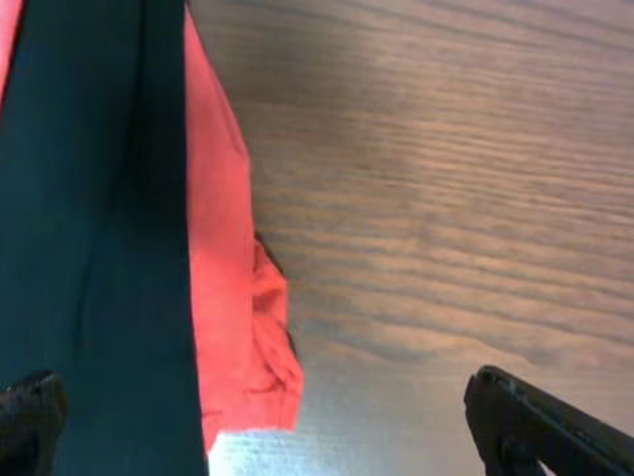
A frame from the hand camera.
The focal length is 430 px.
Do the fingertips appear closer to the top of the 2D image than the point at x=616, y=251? no
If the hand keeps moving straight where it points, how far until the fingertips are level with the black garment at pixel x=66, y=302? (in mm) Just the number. 98
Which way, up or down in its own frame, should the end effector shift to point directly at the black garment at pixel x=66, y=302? down
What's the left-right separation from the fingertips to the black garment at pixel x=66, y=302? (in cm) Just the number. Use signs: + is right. -9.5
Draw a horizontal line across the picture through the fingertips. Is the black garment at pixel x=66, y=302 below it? no
